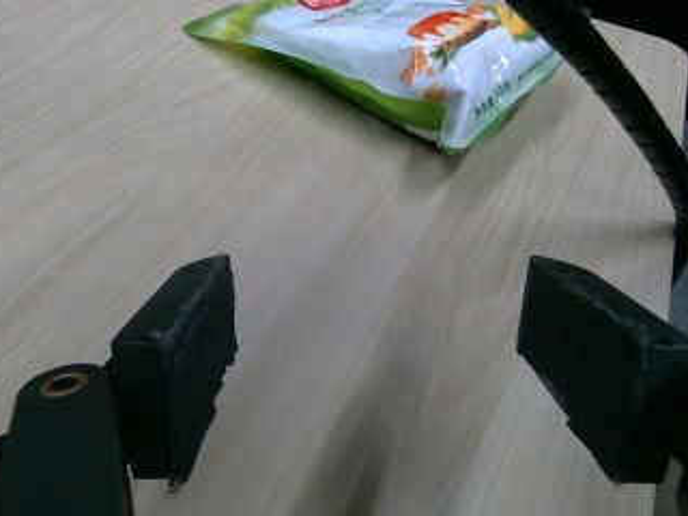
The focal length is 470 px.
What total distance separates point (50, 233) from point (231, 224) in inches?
2.91

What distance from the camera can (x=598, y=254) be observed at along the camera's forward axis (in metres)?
0.211

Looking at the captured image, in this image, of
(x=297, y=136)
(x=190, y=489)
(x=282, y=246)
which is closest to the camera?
(x=190, y=489)

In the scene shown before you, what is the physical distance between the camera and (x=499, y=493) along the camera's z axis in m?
0.146

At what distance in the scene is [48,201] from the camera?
202 mm

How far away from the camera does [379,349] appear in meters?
0.173

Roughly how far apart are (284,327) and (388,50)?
151 millimetres

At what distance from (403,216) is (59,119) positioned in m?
0.182

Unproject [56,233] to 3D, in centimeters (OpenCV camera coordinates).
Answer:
(-12.0, -1.0, 19.2)

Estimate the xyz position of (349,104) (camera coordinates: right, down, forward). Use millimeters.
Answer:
(3, -87, 265)

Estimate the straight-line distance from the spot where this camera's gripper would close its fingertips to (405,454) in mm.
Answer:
68

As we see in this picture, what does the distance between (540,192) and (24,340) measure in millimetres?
231

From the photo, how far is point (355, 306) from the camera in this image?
0.600 feet

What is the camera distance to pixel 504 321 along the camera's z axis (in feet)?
0.606

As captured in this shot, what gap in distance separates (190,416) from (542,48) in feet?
0.845

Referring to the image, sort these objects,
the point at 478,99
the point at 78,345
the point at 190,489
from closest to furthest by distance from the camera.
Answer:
1. the point at 190,489
2. the point at 78,345
3. the point at 478,99

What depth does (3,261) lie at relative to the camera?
181 millimetres

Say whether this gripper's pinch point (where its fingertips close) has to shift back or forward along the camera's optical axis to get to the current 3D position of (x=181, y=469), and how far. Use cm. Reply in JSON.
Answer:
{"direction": "back", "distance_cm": 4.3}

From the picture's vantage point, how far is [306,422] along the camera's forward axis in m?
0.154

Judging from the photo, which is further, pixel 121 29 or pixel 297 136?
pixel 121 29

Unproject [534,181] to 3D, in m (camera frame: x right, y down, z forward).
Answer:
(0.097, -0.039, 0.238)

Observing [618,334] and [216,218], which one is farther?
[216,218]

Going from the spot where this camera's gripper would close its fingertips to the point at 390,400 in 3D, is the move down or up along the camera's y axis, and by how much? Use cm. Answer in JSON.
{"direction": "down", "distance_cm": 4.2}

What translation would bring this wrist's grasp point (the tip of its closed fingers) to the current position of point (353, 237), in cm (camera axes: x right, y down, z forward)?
(-0.4, -1.6, 9.1)

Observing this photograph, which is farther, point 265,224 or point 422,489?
point 265,224

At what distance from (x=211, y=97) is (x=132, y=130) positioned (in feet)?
0.156

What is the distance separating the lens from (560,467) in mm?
152
